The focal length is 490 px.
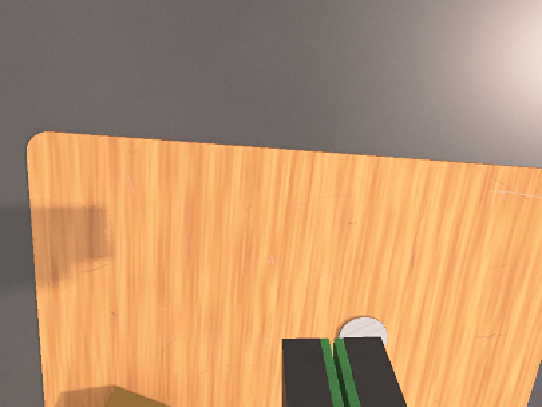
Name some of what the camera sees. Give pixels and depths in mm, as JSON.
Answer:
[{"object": "coin", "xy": [364, 328], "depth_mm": 219}]

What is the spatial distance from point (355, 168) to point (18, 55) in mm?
135

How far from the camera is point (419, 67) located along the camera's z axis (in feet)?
0.611

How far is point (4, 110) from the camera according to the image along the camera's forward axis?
18.5 centimetres

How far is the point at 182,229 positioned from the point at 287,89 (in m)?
0.071

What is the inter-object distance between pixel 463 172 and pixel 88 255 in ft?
0.519

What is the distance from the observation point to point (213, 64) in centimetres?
18.3

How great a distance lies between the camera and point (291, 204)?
20.0 cm

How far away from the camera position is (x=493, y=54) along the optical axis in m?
0.186

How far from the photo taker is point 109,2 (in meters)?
0.174

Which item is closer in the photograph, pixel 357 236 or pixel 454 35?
pixel 454 35

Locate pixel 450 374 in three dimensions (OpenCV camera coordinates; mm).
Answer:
(84, 80, 231)

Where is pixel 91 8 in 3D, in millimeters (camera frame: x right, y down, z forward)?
(-65, -70, 175)

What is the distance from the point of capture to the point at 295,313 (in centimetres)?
21.7

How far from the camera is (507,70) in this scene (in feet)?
0.616

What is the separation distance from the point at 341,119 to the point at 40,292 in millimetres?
147
